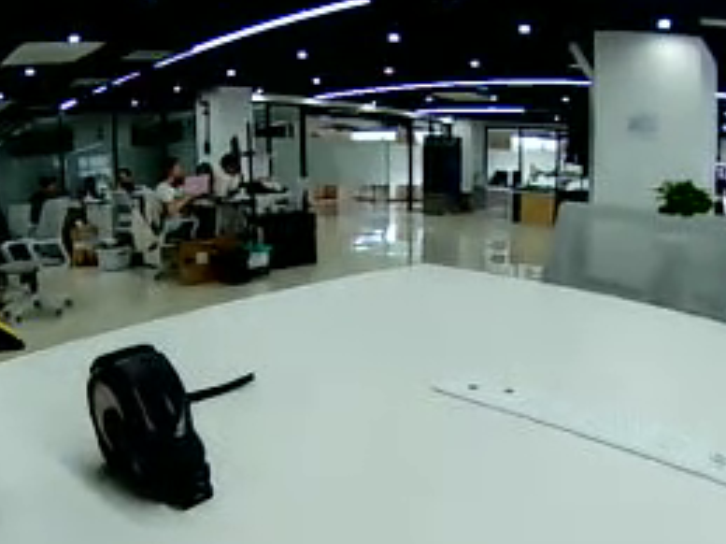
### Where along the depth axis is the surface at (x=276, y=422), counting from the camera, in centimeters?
The depth is 45.1 centimeters.

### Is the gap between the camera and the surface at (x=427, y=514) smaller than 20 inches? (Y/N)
Y

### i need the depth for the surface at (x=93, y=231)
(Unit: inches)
It's roughly 219.9 inches from the lens.

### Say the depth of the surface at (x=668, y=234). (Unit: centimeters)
Estimated at 111.7 centimeters.

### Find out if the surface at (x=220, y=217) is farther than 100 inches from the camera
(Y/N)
Y

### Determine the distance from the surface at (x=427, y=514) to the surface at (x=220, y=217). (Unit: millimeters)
I get 5245 millimeters.

